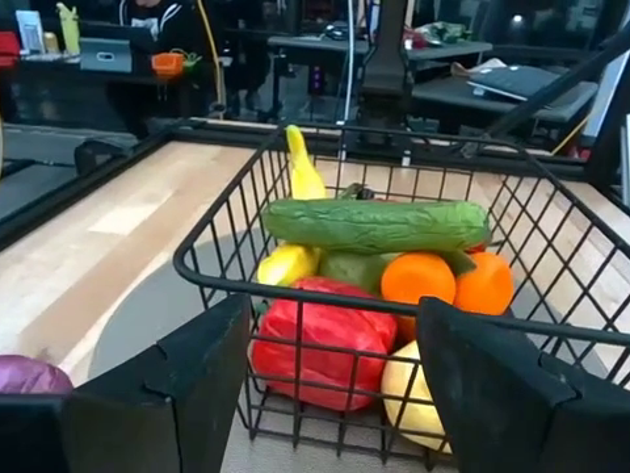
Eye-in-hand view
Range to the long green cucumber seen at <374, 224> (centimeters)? 26.8
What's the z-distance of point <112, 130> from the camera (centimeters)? 344.3
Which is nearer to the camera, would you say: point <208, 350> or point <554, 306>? point <208, 350>
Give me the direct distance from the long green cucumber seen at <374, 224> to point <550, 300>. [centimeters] 22.5
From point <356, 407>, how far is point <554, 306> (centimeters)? 22.8
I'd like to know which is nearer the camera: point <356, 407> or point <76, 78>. point <356, 407>
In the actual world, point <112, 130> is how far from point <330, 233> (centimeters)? 368.9
